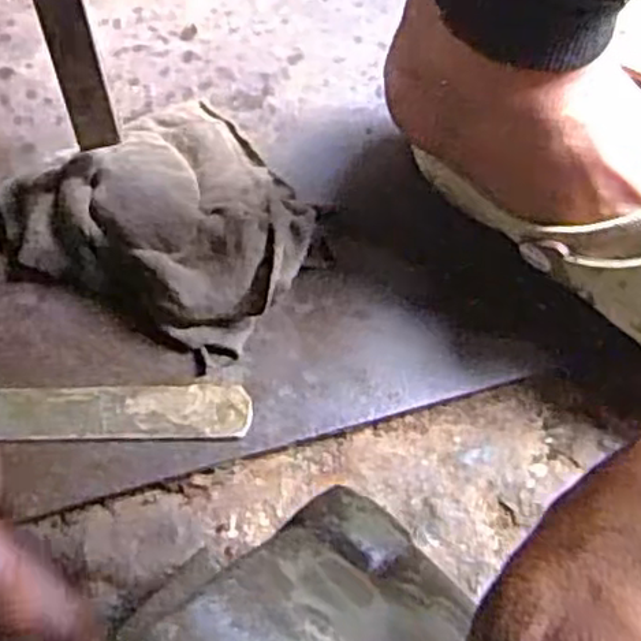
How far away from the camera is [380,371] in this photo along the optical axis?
1.247ft

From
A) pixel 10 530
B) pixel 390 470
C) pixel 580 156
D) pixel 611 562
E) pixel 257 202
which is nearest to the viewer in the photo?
pixel 611 562

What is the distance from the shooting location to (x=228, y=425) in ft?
1.20

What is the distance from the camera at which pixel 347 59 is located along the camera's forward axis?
46.9cm

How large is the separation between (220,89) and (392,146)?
0.321 feet

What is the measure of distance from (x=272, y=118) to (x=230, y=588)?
314 mm

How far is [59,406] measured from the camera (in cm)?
36.9

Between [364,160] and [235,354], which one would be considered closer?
[235,354]

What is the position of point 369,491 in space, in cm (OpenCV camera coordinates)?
(2.1, 7.2, 36.7)

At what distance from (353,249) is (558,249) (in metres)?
0.10

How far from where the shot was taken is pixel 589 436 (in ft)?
1.21

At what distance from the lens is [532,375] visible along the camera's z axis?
0.38 m

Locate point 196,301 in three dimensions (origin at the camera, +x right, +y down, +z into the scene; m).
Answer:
(-0.053, -0.008, 0.373)

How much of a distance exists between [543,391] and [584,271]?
0.212ft

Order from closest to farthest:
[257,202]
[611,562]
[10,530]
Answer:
[611,562] < [10,530] < [257,202]

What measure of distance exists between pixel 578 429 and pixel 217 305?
6.41 inches

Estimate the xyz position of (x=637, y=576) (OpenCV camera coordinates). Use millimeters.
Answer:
(47, 38, 130)

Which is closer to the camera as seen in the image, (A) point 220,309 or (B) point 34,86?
(A) point 220,309

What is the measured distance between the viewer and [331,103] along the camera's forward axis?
0.46 meters

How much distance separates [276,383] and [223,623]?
0.21 m

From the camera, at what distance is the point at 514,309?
39.3cm

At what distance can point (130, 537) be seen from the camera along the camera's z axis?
35.7cm

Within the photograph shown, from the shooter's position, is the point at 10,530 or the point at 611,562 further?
the point at 10,530
